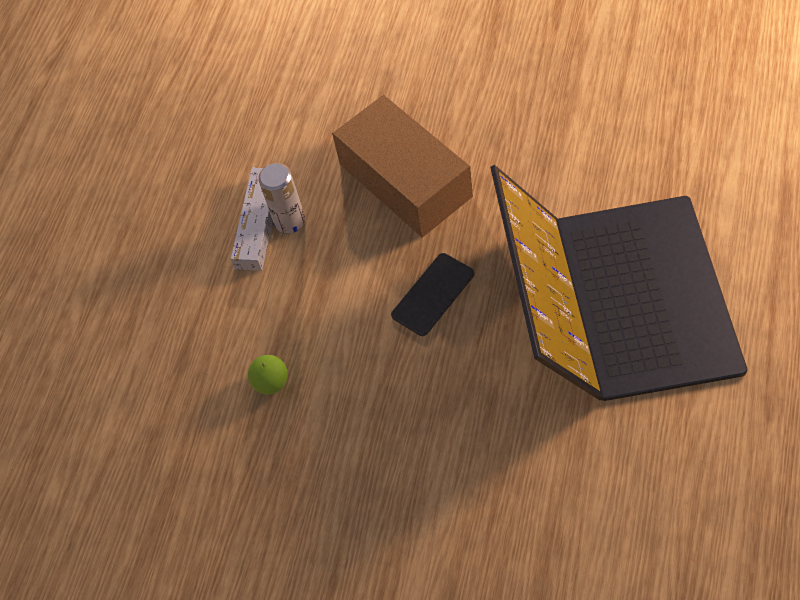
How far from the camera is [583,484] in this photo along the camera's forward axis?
1664 mm

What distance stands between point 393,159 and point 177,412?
0.53 m

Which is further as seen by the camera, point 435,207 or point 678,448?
point 435,207

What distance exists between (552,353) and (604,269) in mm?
269

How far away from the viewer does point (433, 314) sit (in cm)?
181.9

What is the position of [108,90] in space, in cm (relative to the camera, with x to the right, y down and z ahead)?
(-53.8, -38.6, 213.4)

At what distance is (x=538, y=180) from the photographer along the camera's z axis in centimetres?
193.4

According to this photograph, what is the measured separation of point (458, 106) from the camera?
6.660 ft

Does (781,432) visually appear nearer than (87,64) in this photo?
Yes

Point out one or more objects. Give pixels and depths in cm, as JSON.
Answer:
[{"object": "laptop", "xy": [619, 295], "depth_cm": 179.6}, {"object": "can", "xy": [281, 198], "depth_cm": 184.1}]

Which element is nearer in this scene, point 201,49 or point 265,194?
point 265,194

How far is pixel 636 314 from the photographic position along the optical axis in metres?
1.78

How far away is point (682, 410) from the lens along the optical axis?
1.71 metres

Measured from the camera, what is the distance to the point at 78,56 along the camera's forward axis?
85.99 inches

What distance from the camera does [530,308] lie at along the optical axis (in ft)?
5.29

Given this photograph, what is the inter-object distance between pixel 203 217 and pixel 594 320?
2.242 ft

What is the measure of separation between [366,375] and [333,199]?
34.0 cm

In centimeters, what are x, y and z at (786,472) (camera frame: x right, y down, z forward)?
(54.9, 24.5, 164.2)
